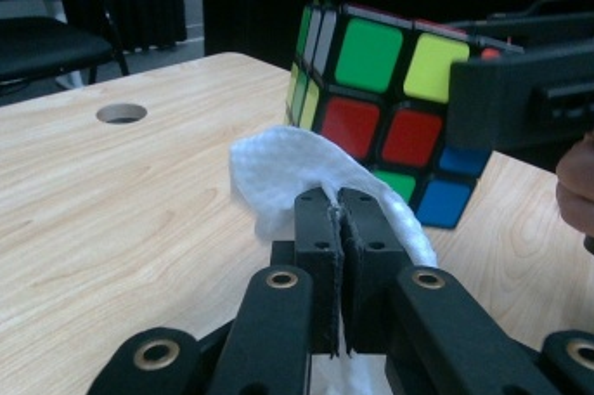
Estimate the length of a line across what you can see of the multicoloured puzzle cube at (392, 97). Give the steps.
Actual size ~ 3.9 cm
Edge pixels: (375, 176), (410, 22)
Size in pixels = sqrt((410 - 375)**2 + (176 - 22)**2) = 158 px
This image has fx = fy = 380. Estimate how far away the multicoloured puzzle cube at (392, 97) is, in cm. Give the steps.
Depth = focal length * actual size / size in pixels = 380 * 3.9 / 158 = 9.4 cm
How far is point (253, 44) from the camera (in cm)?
124.2
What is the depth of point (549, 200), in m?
0.357
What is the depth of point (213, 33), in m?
1.340
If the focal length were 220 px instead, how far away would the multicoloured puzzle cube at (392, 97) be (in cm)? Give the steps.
Depth = focal length * actual size / size in pixels = 220 * 3.9 / 158 = 5.4 cm
